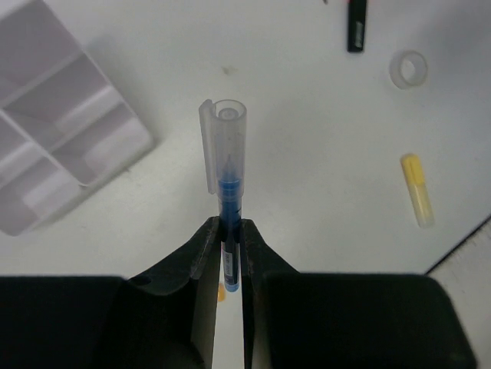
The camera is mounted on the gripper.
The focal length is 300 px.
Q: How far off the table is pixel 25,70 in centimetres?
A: 9.5
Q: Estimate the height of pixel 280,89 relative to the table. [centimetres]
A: 0.0
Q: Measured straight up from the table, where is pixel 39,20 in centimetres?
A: 12.2
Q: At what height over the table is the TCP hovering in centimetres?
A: 27.6
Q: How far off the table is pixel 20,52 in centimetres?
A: 10.7
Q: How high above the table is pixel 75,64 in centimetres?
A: 10.3
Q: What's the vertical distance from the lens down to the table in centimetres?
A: 42.2
